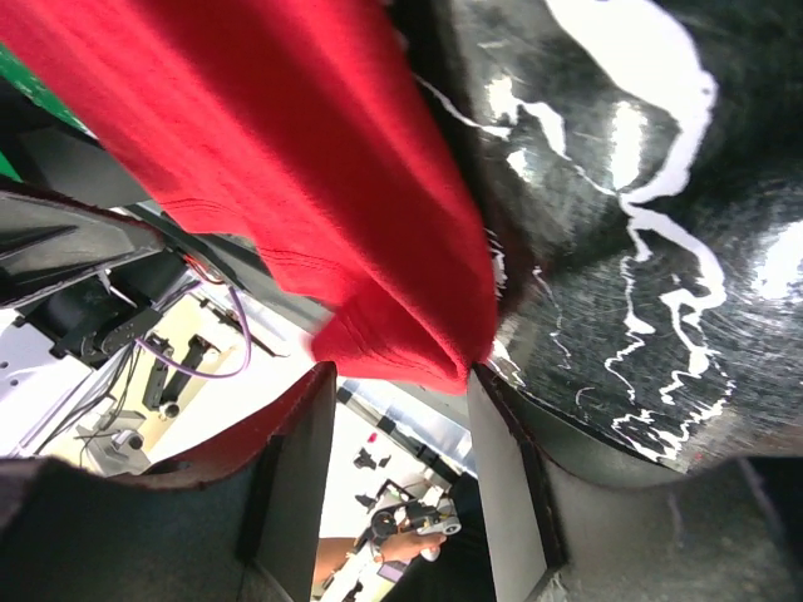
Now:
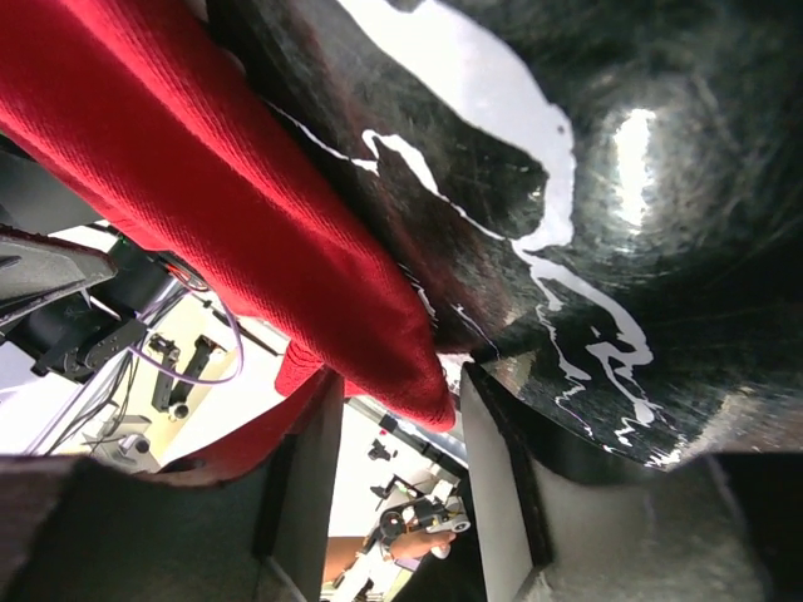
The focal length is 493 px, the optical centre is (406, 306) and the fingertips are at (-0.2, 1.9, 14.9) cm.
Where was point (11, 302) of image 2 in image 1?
[64, 270]
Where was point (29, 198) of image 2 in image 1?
[76, 177]
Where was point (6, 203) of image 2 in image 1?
[52, 180]
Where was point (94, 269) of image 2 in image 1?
[144, 242]
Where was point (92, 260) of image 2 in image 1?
[143, 233]
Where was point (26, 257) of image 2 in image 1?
[83, 227]
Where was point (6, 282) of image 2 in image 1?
[61, 251]
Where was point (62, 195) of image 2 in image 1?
[111, 176]
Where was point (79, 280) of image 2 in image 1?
[129, 252]
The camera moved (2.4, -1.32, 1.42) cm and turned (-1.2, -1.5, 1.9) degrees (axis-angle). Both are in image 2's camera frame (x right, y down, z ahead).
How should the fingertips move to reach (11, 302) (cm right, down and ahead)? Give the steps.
Match in image 1: (64, 270)
Lens distortion: small
With the camera's turn undone = (64, 270) rotated by (1.2, 1.5, -1.9) degrees = (81, 271)
Parallax in x = 81 - 11 = 70 px
Pixels from centre = 81 - 406 = -325 px
Depth = (focal length * move right - pixels from centre * move ahead) / parallax = (493 * 2.4 - (-325) * 1.42) / 70 = (1183.2 - (-461.5)) / 70 = 1644.7 / 70 = 23.5 cm
Right of the camera ~ -19.1 cm
Down from the camera ~ -0.2 cm
From the fingertips = (right, down, depth) - fingertips = (-19.1, -0.2, 23.5) - (-0.2, 1.9, 14.9) = (-18.9, -2.1, 8.6) cm
Would closing now pinch that exact spot? no
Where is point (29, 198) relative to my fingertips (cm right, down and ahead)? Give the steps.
Match in image 1: (76, 177)
Lens distortion: small
With the camera's turn undone = (76, 177) rotated by (1.2, 1.5, -1.9) degrees = (88, 179)
Parallax in x = 88 - 29 = 59 px
Pixels from centre = 88 - 406 = -318 px
Depth = (focal length * move right - pixels from centre * move ahead) / parallax = (493 * 2.4 - (-318) * 1.42) / 59 = (1183.2 - (-451.56)) / 59 = 1634.76 / 59 = 27.7 cm
Right of the camera ~ -21.5 cm
Down from the camera ~ -6.1 cm
From the fingertips = (right, down, depth) - fingertips = (-21.5, -6.1, 27.7) - (-0.2, 1.9, 14.9) = (-21.3, -8.0, 12.8) cm
Would closing now pinch that exact spot? no
